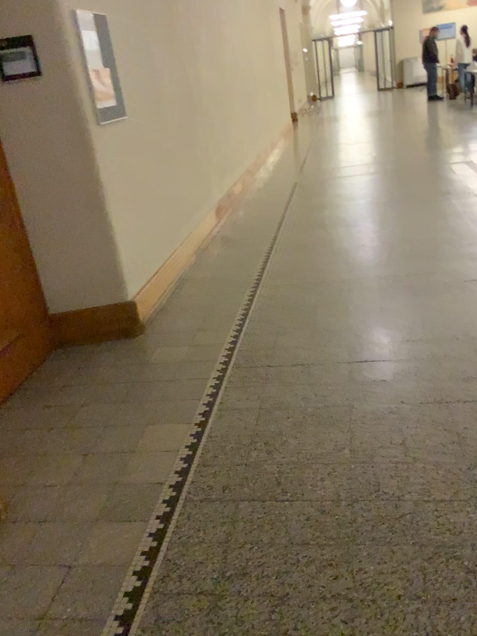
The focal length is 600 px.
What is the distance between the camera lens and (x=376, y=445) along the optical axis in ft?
7.51

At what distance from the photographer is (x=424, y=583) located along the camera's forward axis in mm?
1680

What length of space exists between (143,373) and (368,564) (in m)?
1.70

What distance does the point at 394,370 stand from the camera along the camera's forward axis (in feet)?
9.18

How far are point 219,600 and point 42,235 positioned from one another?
2.38 m

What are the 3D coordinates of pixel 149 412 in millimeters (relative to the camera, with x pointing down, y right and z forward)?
(435, -413, 2777)

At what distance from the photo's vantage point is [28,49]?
3.05m

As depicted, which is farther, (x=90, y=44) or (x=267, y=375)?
(x=90, y=44)

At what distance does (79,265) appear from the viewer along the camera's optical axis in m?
3.51

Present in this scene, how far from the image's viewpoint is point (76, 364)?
11.1 feet

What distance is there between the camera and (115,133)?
364 cm

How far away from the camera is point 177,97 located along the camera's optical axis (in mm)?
4909

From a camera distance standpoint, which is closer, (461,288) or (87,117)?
(87,117)

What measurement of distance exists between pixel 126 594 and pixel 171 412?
1.02m

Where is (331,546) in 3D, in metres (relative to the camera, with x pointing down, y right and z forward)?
(0.70, 0.29, 1.85)

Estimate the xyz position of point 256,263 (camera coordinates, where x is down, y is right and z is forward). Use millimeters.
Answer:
(-421, 135, 4560)

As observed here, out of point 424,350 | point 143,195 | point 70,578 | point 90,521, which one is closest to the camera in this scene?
point 70,578

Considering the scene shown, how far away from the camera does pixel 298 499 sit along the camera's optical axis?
6.84 ft

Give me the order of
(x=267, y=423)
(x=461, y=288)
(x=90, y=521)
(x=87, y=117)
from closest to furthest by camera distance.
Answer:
(x=90, y=521), (x=267, y=423), (x=87, y=117), (x=461, y=288)

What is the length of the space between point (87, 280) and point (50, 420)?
3.31 feet

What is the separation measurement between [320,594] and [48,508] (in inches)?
42.6

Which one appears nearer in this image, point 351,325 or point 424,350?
point 424,350

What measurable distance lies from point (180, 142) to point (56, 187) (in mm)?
1849
